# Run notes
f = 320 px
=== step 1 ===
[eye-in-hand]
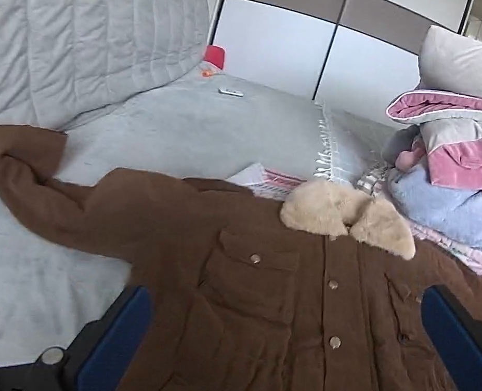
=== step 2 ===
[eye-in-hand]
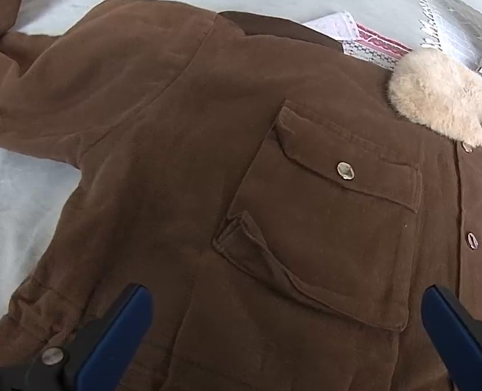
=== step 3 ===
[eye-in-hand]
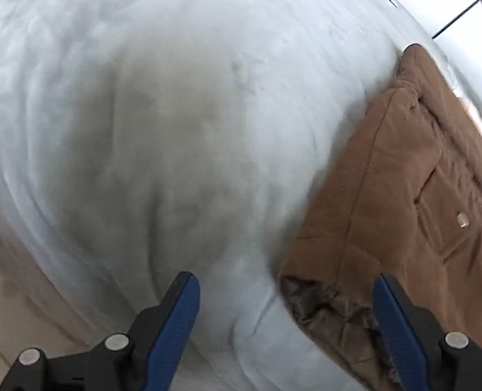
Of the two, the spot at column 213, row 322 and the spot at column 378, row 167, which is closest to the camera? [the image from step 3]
The spot at column 213, row 322
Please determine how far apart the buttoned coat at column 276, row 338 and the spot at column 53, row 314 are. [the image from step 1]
26.7 centimetres
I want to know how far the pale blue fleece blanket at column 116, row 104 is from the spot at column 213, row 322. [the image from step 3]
12.5 centimetres
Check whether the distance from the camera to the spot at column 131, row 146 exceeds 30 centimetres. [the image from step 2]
No
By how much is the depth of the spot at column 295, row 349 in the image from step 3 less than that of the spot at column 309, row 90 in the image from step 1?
199.0 centimetres
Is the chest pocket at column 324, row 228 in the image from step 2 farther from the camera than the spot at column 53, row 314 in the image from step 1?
No
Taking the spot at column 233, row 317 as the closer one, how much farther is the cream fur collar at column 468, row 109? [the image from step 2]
12.1 centimetres
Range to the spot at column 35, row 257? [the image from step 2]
15.9 centimetres
